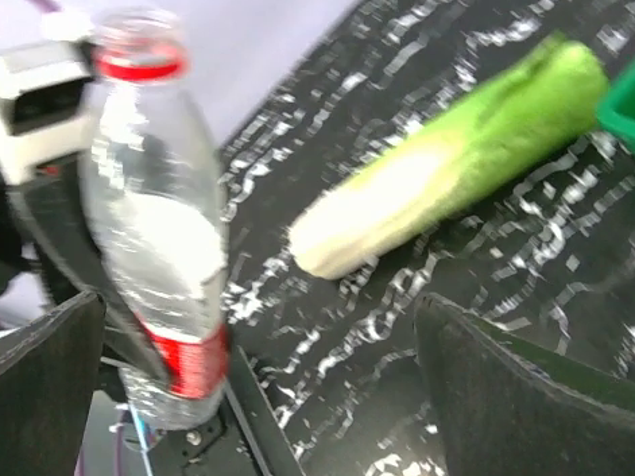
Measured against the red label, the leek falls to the right in the image.
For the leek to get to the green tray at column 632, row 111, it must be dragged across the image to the right.
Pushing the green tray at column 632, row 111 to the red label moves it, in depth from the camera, closer
